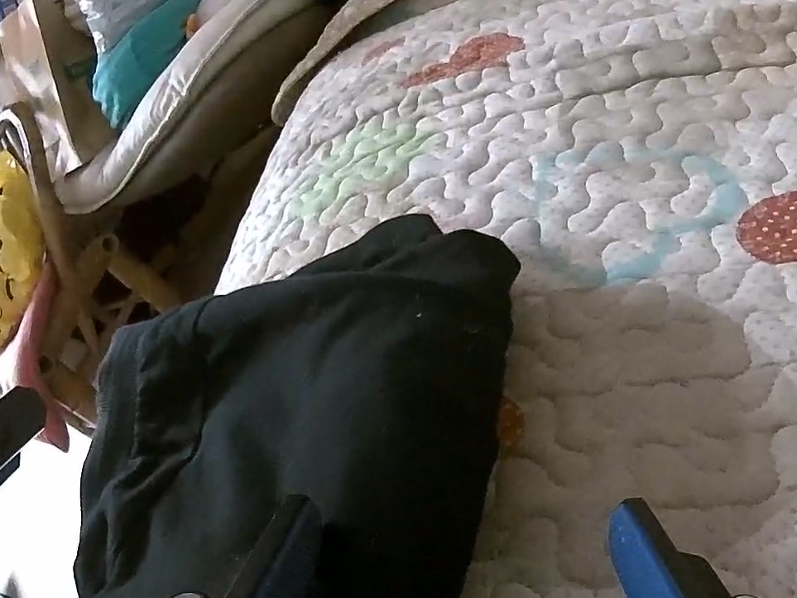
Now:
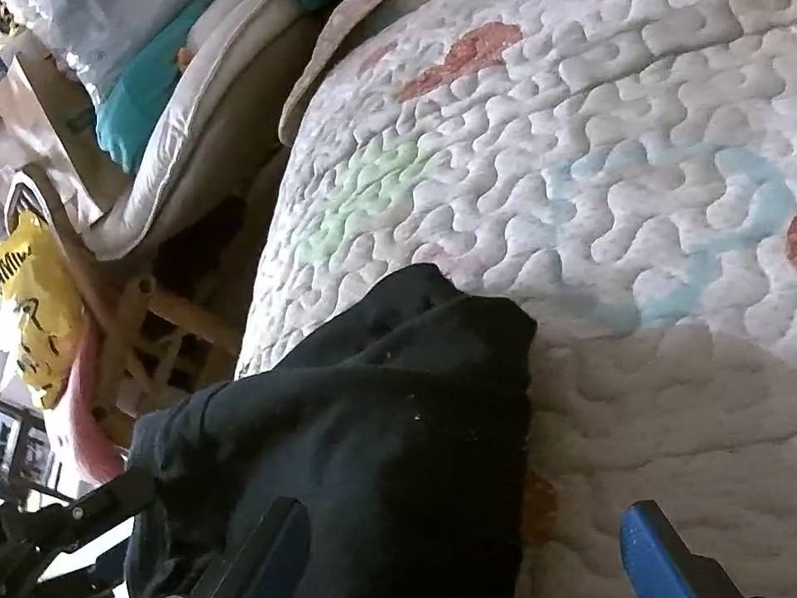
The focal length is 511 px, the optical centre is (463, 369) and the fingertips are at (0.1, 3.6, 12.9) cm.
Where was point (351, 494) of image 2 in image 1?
[349, 373]
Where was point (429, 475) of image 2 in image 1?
[424, 360]
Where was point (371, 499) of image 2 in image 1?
[373, 377]
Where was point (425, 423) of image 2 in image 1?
[427, 319]
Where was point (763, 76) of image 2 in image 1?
[732, 103]
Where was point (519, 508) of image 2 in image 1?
[496, 415]
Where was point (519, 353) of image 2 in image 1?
[504, 284]
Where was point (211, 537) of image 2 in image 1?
[186, 437]
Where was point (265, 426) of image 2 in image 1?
[264, 324]
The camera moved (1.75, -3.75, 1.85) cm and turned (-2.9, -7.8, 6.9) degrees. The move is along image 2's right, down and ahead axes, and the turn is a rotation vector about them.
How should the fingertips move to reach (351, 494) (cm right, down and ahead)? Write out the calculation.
Same point in image 1: (349, 373)
Lens distortion: small
Without the rotation = (349, 373) rotated by (2.9, 7.8, -6.9) degrees = (420, 357)
Parallax in y = 357 − 494 = -137 px
Pixels from centre = 357 − 369 = -12 px
Depth = (focal length × move down − pixels from centre × move ahead) ÷ parallax = (511 × (-3.75) − (-12) × 1.85) ÷ (-137) = (-1916.25 − (-22.2)) ÷ (-137) = -1894.05 ÷ (-137) = 13.8 cm
Right of the camera ≈ -3.2 cm
Down from the camera ≈ 3.5 cm
Offset = (right, down, depth) − fingertips = (-3.2, 3.5, 13.8) − (0.1, 3.6, 12.9) = (-3.3, -0.1, 0.9) cm
Would closing now pinch that exact spot? maybe
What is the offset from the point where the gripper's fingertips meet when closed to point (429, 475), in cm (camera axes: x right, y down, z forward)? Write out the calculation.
Same point in image 1: (424, 360)
Lens distortion: small
Without the rotation = (424, 360) rotated by (2.9, 7.8, -6.9) degrees = (491, 335)
Parallax in y = 335 − 475 = -140 px
Pixels from centre = 335 − 369 = -34 px
Depth = (focal length × move down − pixels from centre × move ahead) ÷ parallax = (511 × (-3.75) − (-34) × 1.85) ÷ (-140) = (-1916.25 − (-62.9)) ÷ (-140) = -1853.35 ÷ (-140) = 13.2 cm
Right of the camera = (x − centre x) × depth ÷ focal length = (429 − 463) × 13.2 ÷ 511 = -0.9 cm
Down from the camera = (y − centre y) × depth ÷ focal length = (475 − 369) × 13.2 ÷ 511 = 2.7 cm
Offset = (right, down, depth) − fingertips = (-0.9, 2.7, 13.2) − (0.1, 3.6, 12.9) = (-1.0, -0.9, 0.3) cm
Would closing now pinch that exact spot? maybe
